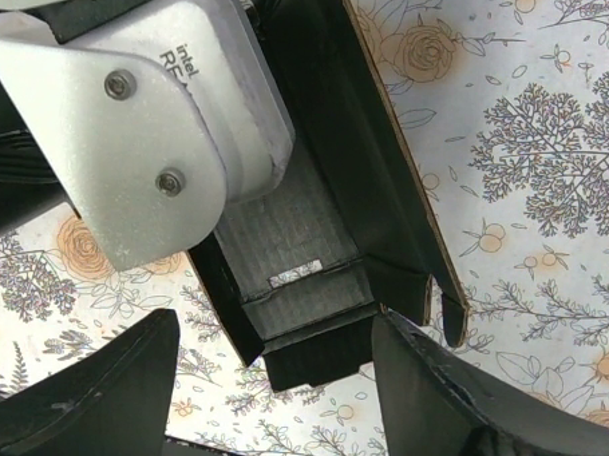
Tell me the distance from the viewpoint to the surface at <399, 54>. 28.3 centimetres.
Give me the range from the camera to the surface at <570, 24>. 27.3 centimetres.
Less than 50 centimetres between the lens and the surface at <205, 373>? Yes.
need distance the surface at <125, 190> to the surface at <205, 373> 24.0 centimetres.
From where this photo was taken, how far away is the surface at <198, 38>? 10.1 centimetres.
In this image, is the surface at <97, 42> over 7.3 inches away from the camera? No.
